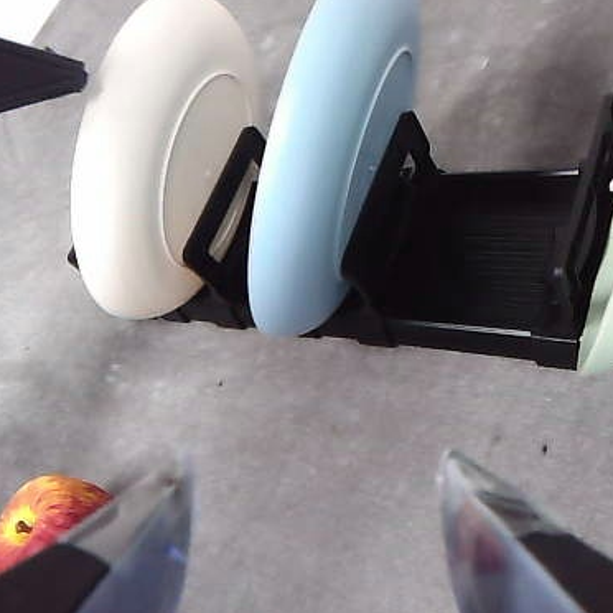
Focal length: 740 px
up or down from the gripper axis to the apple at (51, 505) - Down.
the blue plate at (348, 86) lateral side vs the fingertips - Right.
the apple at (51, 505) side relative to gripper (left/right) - Left.
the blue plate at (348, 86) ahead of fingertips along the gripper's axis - 20.2cm.
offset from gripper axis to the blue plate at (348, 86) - Right 1.2cm; up 5.6cm.
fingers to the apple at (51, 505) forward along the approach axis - 23.7cm.
